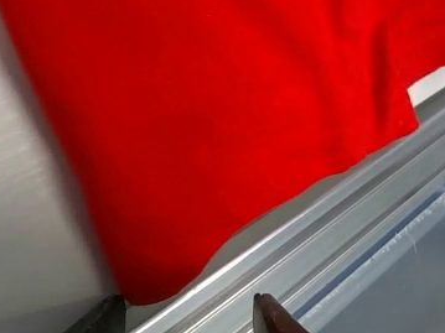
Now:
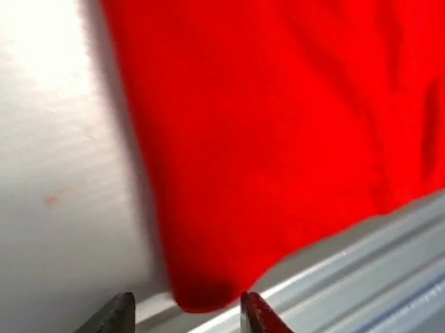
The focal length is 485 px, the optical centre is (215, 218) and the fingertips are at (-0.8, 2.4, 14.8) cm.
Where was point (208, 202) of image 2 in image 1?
[145, 185]
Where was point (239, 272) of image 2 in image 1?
[190, 256]
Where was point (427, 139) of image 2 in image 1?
[377, 88]
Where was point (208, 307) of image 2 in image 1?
[160, 296]
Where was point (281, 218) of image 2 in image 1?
[230, 192]
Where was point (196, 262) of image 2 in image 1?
[139, 252]
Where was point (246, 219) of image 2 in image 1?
[190, 199]
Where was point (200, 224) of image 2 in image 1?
[138, 211]
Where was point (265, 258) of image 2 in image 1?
[217, 236]
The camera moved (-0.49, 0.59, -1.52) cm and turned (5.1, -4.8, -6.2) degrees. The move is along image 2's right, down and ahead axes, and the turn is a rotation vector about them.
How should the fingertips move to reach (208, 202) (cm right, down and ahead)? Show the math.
Match in image 1: (145, 185)
Lens distortion: small
With the camera's turn undone = (145, 185) rotated by (-5.1, 4.8, 6.2) degrees = (188, 223)
Disparity in y = 223 - 202 = 21 px
Pixels from centre = 223 - 218 = 5 px
Depth = (focal length * move down - pixels from centre * move ahead) / disparity = (485 * 0.59 - 5 * (-1.52)) / 21 = (286.15 - (-7.6)) / 21 = 293.75 / 21 = 14.0 cm
Right of the camera = (x - centre x) * depth / focal length = (208 - 215) * 14.0 / 485 = -0.2 cm
Down from the camera = (y - centre y) * depth / focal length = (202 - 218) * 14.0 / 485 = -0.5 cm
From the fingertips = (right, down, depth) - fingertips = (-0.2, -0.5, 14.0) - (-0.8, 2.4, 14.8) = (0.6, -2.9, -0.8) cm
Is that point where the fingertips would close? no
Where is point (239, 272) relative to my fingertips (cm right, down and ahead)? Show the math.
Match in image 1: (190, 256)
Lens distortion: small
With the camera's turn undone = (190, 256) rotated by (-5.1, 4.8, 6.2) degrees = (224, 299)
Disparity in y = 299 - 272 = 27 px
Pixels from centre = 299 - 218 = 81 px
Depth = (focal length * move down - pixels from centre * move ahead) / disparity = (485 * 0.59 - 81 * (-1.52)) / 27 = (286.15 - (-123.12)) / 27 = 409.27 / 27 = 15.2 cm
Right of the camera = (x - centre x) * depth / focal length = (239 - 215) * 15.2 / 485 = 0.8 cm
Down from the camera = (y - centre y) * depth / focal length = (272 - 218) * 15.2 / 485 = 1.7 cm
From the fingertips = (right, down, depth) - fingertips = (0.8, 1.7, 15.2) - (-0.8, 2.4, 14.8) = (1.6, -0.7, 0.4) cm
Is that point where the fingertips would close? maybe
